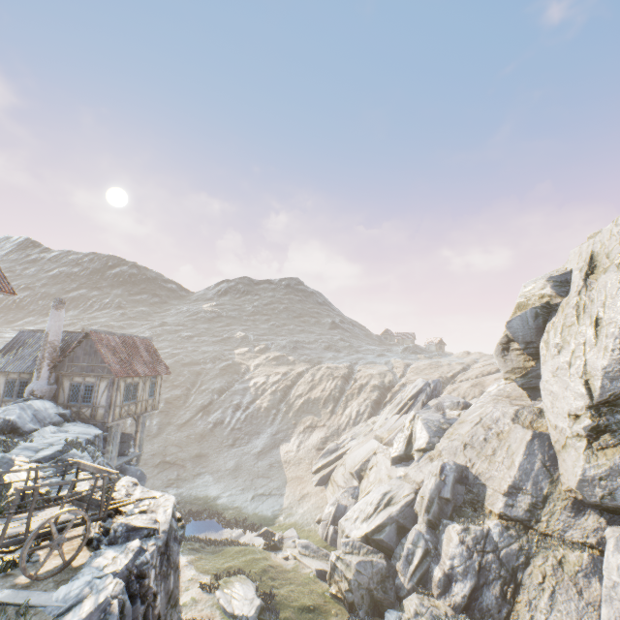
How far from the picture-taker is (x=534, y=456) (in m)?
17.3

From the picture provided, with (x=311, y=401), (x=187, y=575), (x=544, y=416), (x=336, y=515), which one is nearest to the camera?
(x=187, y=575)

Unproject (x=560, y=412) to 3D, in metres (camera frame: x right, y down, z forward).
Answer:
(12.84, 5.24, 15.90)

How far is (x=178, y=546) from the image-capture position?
26.0ft

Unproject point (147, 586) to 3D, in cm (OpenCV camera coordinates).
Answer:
(-334, 569, 638)

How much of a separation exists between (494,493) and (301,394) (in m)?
36.6

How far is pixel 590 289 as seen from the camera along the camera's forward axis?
16.2 metres

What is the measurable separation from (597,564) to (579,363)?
834 centimetres

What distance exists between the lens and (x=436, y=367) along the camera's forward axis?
57781 millimetres

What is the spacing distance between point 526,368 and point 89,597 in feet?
89.6

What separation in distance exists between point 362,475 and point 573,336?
20700 millimetres

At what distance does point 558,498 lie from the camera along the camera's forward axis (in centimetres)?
1557

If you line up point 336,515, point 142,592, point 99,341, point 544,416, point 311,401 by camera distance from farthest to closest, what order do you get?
point 311,401, point 336,515, point 99,341, point 544,416, point 142,592

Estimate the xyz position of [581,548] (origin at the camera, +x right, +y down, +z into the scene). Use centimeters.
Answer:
(1192, 1048, 1360)

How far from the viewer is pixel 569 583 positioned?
13.1 meters

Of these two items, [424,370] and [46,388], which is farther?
[424,370]

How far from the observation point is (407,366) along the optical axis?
207 feet

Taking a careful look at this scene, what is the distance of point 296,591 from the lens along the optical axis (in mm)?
17641

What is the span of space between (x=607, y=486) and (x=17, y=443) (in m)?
25.7

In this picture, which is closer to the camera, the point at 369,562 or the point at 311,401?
the point at 369,562

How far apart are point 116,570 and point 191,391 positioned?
167ft

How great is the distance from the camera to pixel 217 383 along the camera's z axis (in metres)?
56.1

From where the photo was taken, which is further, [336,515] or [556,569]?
[336,515]
